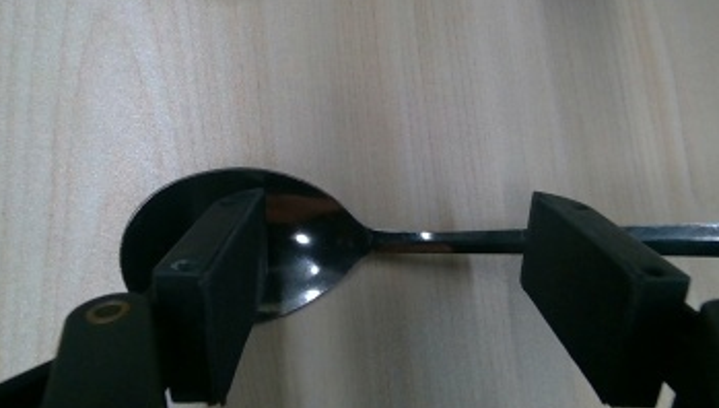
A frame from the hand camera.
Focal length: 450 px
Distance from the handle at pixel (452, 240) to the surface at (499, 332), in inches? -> 1 in
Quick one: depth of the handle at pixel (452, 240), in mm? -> 115 mm
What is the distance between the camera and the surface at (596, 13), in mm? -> 135 mm
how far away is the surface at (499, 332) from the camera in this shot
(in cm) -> 12 cm
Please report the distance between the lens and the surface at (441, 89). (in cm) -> 12 cm
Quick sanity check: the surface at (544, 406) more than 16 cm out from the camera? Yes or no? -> No
